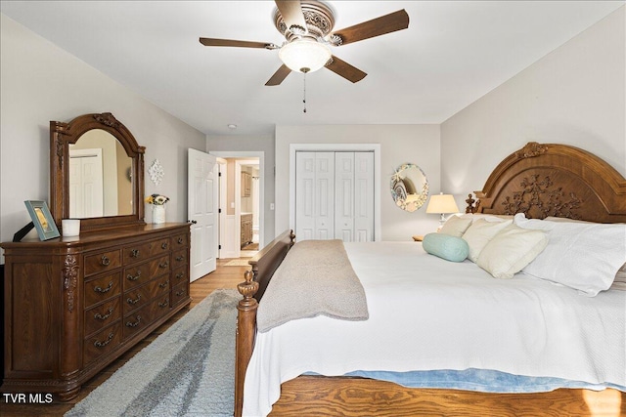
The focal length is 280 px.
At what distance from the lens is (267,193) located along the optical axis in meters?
5.22

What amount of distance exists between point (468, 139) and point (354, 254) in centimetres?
237

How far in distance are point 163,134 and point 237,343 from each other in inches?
135

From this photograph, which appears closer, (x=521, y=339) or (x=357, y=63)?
(x=521, y=339)

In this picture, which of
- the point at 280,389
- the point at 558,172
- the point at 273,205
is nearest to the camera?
the point at 280,389

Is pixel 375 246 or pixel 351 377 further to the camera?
pixel 375 246

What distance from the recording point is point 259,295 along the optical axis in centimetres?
170

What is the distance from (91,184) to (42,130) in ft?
1.74

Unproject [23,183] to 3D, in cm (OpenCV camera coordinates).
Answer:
(-206, -18, 203)

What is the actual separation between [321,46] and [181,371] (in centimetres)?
237

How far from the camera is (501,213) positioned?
9.20ft

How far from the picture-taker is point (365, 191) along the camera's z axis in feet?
14.8

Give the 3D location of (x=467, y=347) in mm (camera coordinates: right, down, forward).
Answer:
(705, 635, 1304)

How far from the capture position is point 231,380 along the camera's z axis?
6.46ft

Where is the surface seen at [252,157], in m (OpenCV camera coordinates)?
(-1.12, -0.95, 5.33)

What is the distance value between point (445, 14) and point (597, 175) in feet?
4.68

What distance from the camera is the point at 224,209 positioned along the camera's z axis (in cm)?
629

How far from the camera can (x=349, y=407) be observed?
130cm

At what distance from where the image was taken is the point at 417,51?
2293mm

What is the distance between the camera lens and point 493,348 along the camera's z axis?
1.30m

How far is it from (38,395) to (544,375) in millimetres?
2844

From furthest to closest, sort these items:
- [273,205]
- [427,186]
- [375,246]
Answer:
[273,205] → [427,186] → [375,246]

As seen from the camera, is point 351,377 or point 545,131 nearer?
point 351,377
